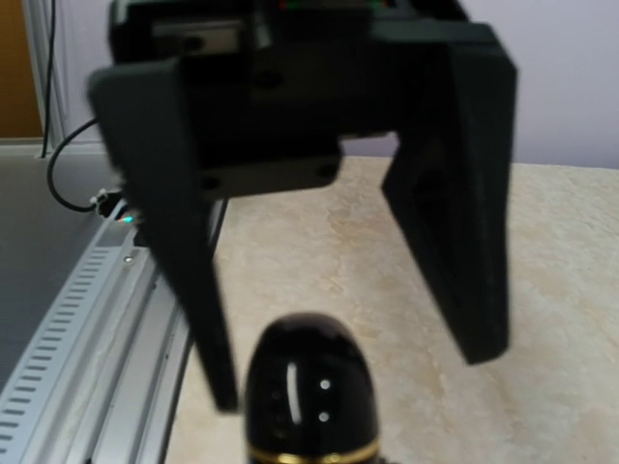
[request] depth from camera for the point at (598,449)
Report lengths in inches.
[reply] 11.5 in
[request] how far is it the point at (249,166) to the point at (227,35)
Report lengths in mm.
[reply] 43 mm
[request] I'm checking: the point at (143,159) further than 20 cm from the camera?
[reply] No
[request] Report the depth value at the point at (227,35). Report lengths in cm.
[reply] 12.0 cm
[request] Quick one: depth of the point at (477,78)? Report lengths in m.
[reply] 0.116 m
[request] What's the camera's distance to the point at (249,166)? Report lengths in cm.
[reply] 15.1 cm
